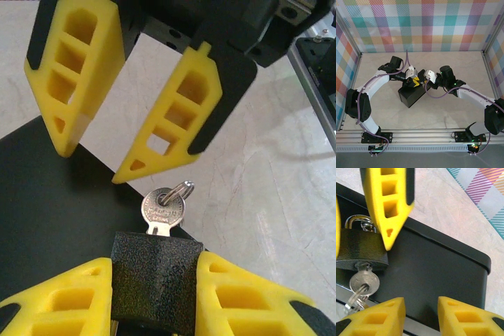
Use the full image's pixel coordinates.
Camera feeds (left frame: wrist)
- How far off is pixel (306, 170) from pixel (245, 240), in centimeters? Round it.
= 13
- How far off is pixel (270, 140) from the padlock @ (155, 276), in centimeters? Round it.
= 33
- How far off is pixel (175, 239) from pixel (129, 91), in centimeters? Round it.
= 36
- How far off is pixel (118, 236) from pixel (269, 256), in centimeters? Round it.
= 24
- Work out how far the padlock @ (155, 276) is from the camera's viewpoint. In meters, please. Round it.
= 0.08
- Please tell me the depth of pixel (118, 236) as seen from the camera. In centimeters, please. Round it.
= 9
